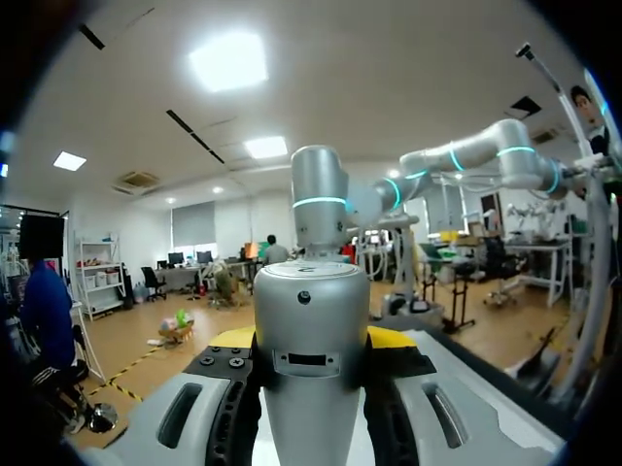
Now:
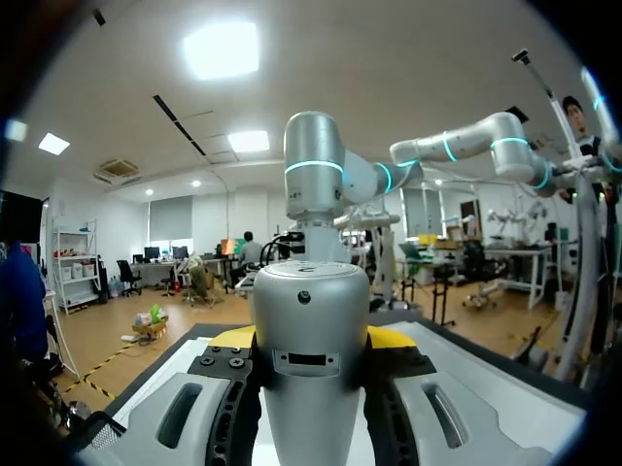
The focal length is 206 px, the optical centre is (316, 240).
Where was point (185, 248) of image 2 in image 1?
[209, 252]
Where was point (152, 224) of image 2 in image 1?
[175, 231]
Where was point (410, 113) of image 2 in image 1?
[423, 110]
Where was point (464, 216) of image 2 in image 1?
[484, 210]
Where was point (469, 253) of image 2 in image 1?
[491, 249]
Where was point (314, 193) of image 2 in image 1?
[318, 228]
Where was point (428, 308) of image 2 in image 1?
[449, 307]
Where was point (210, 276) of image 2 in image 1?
[235, 279]
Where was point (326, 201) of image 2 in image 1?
[329, 234]
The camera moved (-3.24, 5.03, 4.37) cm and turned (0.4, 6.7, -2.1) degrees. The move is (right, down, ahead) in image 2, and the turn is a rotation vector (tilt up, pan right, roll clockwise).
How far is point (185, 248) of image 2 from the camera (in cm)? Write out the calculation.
Match in image 1: (209, 252)
Lens distortion: too large to triangulate
Depth by eye ≈ 437.4 cm
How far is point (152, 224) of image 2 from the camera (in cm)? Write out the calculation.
Match in image 1: (175, 231)
Lens distortion: too large to triangulate
Depth by eye ≈ 420.1 cm
